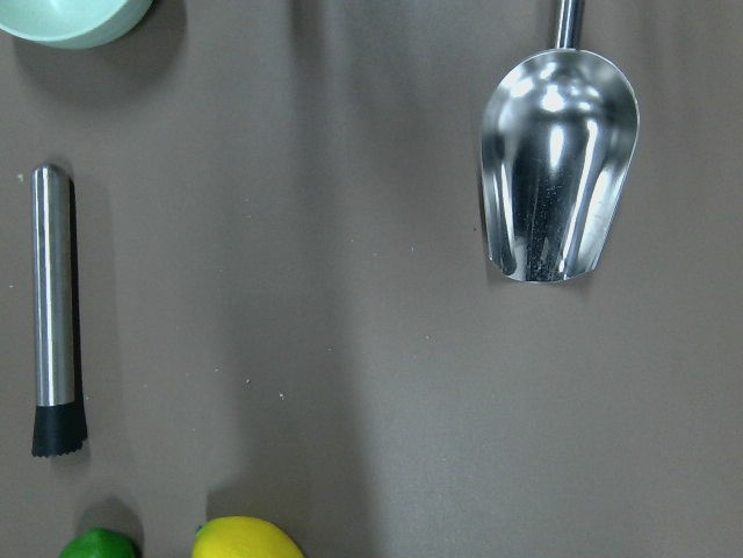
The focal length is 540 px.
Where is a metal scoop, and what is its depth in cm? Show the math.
Position in the image: (561, 121)
Opposite edges: (482, 141), (635, 141)
Span in pixels = 635 - 482 = 153 px
Real span ~ 9.4 cm
Depth = focal length * real span / span in pixels = 540 * 9.4 / 153 = 33.2 cm
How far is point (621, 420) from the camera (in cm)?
36.9
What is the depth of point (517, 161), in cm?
34.7
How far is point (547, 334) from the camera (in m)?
0.372
